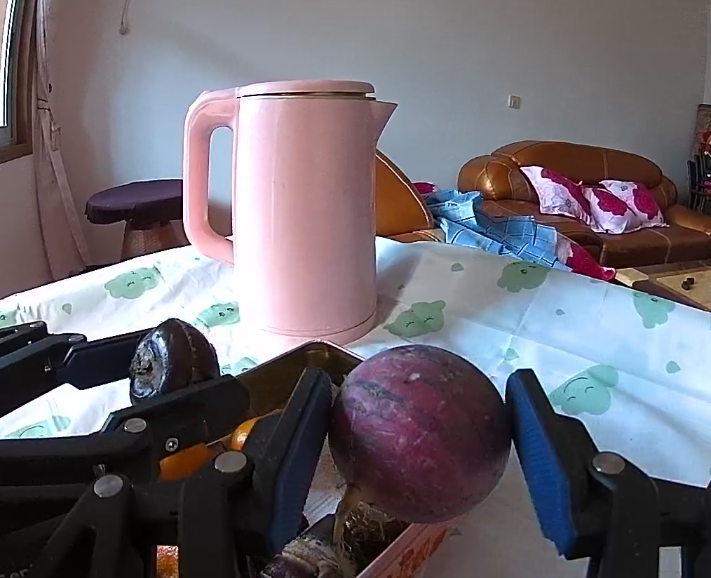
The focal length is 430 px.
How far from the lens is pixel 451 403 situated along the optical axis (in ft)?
0.322

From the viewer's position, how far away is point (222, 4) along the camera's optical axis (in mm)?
1930

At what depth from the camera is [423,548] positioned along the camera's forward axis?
0.576 feet

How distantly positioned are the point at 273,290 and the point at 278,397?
11.3 centimetres

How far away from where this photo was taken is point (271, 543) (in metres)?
0.067

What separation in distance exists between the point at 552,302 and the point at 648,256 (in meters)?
2.319

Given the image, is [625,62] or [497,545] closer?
[497,545]

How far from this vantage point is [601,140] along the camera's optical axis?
288.1 cm

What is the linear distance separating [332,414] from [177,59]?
97.60 inches

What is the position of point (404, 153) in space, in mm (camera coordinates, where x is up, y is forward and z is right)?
(836, 2570, 291)

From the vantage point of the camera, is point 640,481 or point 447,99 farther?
point 447,99

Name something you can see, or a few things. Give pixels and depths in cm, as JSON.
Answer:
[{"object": "larger reddish-purple fruit", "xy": [422, 447], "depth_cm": 9.4}]

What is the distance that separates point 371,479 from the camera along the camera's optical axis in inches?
3.85

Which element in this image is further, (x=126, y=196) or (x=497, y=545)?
(x=126, y=196)

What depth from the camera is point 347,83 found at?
1.030 ft

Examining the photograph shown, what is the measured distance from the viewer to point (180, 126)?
7.045 ft

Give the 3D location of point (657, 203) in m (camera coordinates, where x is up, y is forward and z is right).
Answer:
(0.651, 2.678, 2.308)

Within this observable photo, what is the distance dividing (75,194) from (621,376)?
2.635m
